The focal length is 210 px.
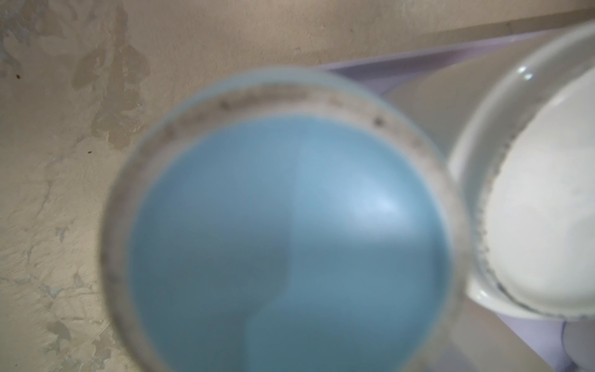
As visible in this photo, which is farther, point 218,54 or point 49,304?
point 49,304

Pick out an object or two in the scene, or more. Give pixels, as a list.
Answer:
- inverted blue mug (290,241)

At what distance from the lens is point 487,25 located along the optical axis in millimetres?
119

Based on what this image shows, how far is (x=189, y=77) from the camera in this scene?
12.5 centimetres

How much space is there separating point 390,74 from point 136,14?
14.8 cm

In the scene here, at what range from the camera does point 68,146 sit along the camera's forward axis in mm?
134

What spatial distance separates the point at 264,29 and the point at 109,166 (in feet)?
0.418

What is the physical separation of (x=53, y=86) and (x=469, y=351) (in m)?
0.292

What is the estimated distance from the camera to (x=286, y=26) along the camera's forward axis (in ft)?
0.390

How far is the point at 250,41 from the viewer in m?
0.121

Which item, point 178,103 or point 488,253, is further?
point 178,103

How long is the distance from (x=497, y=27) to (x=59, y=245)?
312mm

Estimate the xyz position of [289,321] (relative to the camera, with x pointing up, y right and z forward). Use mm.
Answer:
(-39, 1, 61)

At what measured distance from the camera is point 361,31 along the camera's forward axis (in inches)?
4.70

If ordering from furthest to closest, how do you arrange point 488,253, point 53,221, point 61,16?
point 53,221, point 61,16, point 488,253

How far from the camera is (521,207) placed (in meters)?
0.054

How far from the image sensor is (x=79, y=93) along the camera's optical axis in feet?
0.417

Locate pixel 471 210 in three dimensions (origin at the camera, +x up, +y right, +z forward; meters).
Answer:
(-0.008, 0.050, 0.056)
